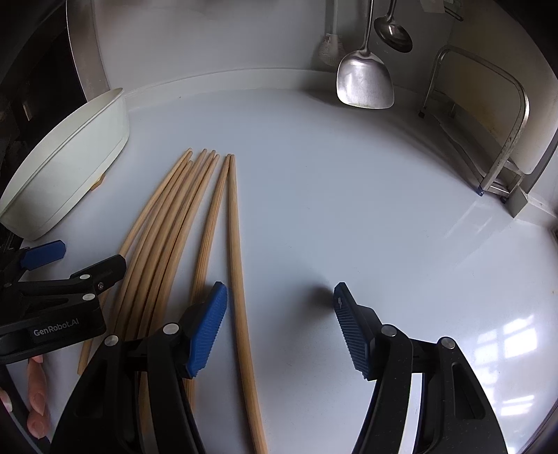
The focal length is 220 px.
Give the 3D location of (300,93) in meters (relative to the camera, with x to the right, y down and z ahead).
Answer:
(0.033, -0.244, 0.303)

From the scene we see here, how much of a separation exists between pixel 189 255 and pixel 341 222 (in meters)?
0.112

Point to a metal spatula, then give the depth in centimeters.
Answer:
[364, 80], 22.9 centimeters

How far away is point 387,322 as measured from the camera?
0.374 feet

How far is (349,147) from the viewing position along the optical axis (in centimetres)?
21.0

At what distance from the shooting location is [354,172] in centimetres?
18.7

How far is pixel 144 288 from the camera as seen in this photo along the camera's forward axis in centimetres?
12.1

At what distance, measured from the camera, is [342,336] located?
111 millimetres

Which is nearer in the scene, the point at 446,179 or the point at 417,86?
the point at 446,179

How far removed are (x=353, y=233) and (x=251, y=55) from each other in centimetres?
35.9

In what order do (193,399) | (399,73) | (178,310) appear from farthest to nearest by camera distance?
(399,73) → (178,310) → (193,399)

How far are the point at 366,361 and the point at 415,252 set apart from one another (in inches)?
4.28

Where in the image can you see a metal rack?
(507, 147)

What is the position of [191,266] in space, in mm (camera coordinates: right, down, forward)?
(-60, 19, 135)

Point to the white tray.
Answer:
(69,167)

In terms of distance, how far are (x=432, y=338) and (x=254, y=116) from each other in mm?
301

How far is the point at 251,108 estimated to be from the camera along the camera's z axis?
0.266 metres

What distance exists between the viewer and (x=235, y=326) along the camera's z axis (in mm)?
114

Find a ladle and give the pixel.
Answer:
[392,33]

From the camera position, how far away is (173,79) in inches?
11.83

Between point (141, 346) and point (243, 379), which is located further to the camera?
point (243, 379)

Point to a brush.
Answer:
(330, 48)
